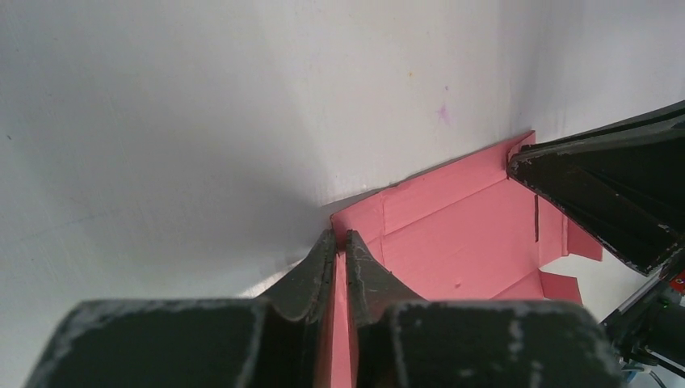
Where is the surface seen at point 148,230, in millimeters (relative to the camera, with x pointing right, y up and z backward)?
(-63, -11, -111)

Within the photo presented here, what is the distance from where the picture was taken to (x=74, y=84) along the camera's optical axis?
9.2 centimetres

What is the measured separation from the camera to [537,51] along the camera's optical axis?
190 millimetres

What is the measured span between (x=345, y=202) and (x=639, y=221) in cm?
13.0

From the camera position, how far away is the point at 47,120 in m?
0.091

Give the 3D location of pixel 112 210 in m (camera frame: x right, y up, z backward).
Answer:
(-0.070, -0.005, -0.105)

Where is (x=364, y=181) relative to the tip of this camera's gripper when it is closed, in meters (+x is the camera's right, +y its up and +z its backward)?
(0.010, 0.024, -0.002)

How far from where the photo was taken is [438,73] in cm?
15.8

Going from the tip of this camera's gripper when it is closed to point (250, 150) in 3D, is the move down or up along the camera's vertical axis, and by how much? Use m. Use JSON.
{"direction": "up", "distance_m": 0.033}

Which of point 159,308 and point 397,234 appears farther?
point 397,234

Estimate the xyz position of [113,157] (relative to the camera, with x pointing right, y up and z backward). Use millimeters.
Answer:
(-68, 11, -101)

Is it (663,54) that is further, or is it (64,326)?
(663,54)

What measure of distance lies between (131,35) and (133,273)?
0.238 ft

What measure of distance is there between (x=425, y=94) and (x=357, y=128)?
39 millimetres

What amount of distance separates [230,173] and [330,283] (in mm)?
53

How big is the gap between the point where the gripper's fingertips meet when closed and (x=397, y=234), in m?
0.033

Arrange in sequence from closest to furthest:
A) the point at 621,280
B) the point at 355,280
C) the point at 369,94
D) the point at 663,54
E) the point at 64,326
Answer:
1. the point at 64,326
2. the point at 355,280
3. the point at 369,94
4. the point at 663,54
5. the point at 621,280

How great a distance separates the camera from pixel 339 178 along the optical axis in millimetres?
144

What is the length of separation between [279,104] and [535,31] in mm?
151

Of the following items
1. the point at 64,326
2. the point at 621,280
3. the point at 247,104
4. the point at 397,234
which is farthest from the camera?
the point at 621,280

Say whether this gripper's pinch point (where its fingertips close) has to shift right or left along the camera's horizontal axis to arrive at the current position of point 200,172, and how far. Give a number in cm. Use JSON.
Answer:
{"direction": "left", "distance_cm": 4.6}

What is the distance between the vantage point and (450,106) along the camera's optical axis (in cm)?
16.7

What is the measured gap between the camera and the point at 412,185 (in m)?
0.165

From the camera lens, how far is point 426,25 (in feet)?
0.484

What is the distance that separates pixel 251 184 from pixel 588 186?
15.5cm

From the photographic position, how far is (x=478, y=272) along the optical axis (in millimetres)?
210

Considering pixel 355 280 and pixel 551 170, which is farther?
pixel 551 170
